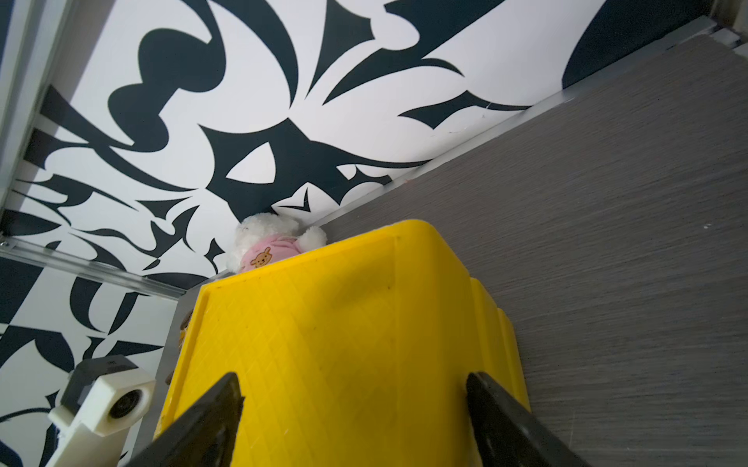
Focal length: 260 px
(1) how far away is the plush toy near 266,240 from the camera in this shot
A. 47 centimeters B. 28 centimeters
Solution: A.
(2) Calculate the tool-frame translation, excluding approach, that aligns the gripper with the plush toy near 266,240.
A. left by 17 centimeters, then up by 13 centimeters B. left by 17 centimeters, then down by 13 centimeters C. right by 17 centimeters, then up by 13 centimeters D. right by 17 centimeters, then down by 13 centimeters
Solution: B.
